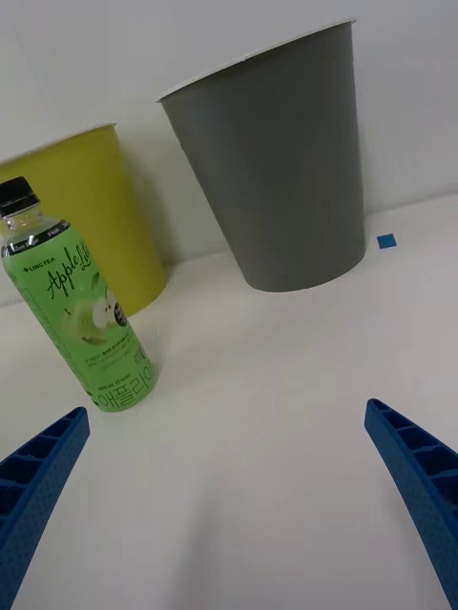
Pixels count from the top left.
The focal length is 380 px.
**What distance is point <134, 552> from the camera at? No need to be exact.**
Its depth is about 22cm.

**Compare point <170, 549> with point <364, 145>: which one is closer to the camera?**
Point <170, 549>.

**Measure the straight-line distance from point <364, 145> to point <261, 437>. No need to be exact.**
Looks like 42cm.

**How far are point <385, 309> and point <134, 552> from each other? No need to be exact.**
Estimated: 27cm.

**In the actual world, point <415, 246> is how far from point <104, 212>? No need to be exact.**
Looks like 37cm.

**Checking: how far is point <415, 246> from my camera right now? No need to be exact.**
Around 42cm.

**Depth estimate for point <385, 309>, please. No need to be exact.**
Estimated at 34cm.

